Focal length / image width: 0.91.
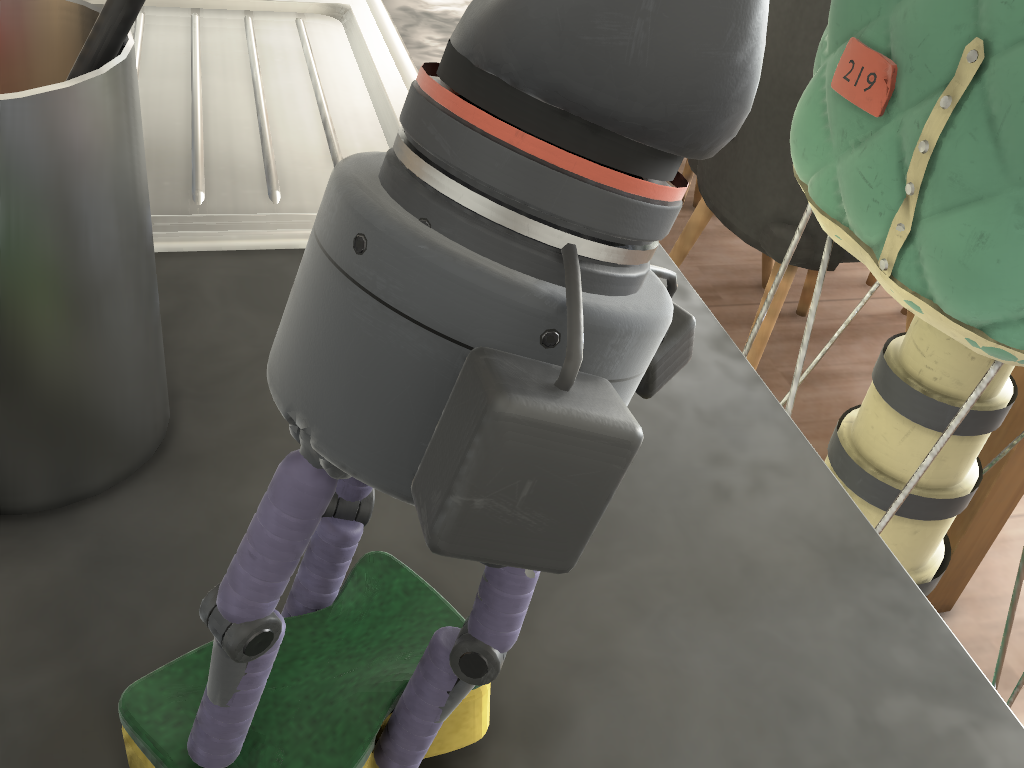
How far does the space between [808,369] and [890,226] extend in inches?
14.78

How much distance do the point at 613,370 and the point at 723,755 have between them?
17.6cm

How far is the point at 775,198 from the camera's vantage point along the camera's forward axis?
61.71 inches

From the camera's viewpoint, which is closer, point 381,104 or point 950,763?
point 950,763

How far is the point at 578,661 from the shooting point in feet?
1.080

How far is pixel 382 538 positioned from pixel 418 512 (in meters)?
0.189

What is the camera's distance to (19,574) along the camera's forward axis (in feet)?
1.083

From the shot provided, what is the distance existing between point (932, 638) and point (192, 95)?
0.598 meters

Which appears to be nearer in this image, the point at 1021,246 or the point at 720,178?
the point at 1021,246

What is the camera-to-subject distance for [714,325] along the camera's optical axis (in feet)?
1.694

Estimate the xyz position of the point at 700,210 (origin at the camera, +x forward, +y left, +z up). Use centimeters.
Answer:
(190.0, -38.2, 35.2)

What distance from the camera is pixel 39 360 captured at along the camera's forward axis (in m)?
0.316

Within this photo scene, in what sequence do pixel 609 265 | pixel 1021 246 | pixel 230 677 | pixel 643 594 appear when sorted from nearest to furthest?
pixel 609 265 → pixel 230 677 → pixel 643 594 → pixel 1021 246

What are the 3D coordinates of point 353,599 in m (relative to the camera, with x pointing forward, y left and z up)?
(0.289, 0.049, -0.067)

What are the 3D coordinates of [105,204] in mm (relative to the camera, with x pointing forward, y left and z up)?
(307, 133, 59)

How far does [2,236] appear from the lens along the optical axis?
28.4 centimetres

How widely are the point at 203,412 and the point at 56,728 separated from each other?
0.154 m

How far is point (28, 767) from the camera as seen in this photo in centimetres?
27.6

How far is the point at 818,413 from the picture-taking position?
6.364 ft

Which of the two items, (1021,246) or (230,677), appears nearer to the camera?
(230,677)

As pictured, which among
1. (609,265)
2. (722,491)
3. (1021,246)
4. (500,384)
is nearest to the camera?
(500,384)

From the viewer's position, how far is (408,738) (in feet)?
0.847

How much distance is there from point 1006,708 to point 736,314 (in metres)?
1.931
